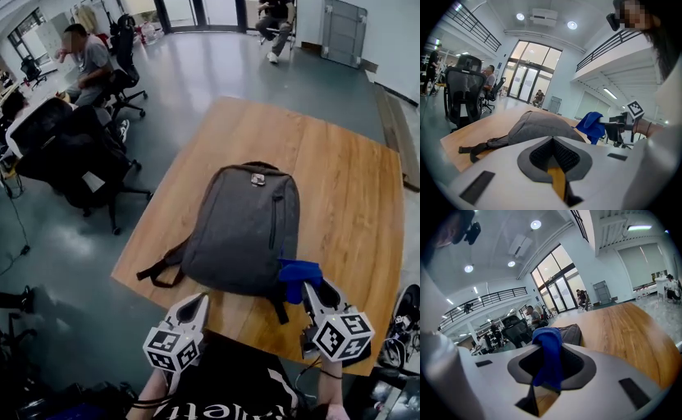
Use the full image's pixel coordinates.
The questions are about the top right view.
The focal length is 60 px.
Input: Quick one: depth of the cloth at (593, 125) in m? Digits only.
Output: 0.23
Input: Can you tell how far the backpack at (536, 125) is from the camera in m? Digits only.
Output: 0.20
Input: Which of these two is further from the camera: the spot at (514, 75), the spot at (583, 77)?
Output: spot at (514, 75)
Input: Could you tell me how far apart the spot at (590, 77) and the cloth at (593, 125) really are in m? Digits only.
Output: 3.41
